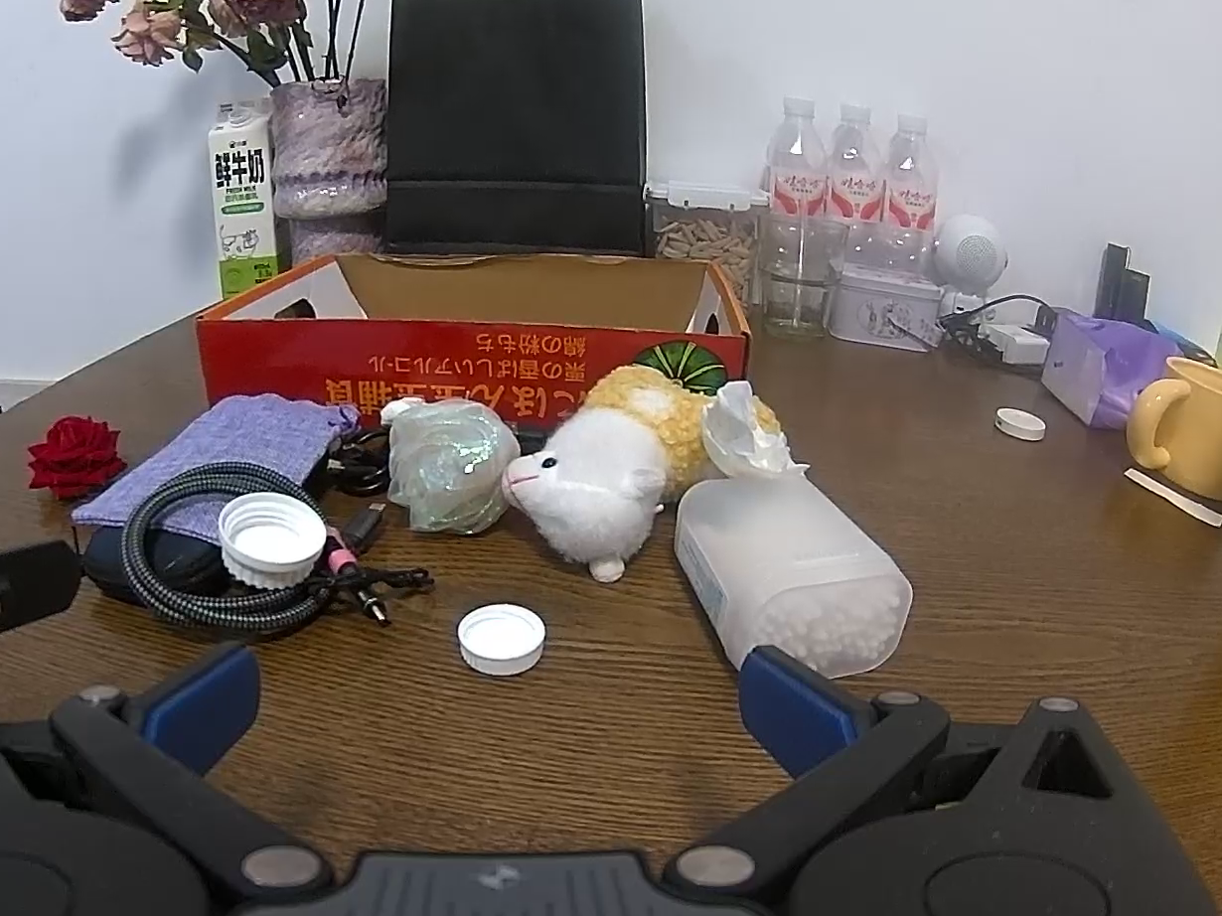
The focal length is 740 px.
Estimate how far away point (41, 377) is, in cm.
108.8
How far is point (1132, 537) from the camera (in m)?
0.310
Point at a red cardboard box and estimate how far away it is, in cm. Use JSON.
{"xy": [520, 334], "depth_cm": 38.2}
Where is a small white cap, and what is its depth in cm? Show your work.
Location: (503, 638)
Edge pixels: (458, 639), (543, 639)
Apparent size = 543 − 458 = 85 px
Real size ≈ 3.0 cm
Depth = focal length × real size / apparent size = 740 × 3.0 / 85 = 26.1 cm
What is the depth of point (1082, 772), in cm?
6.3
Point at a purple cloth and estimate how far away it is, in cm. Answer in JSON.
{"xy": [271, 432], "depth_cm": 36.4}
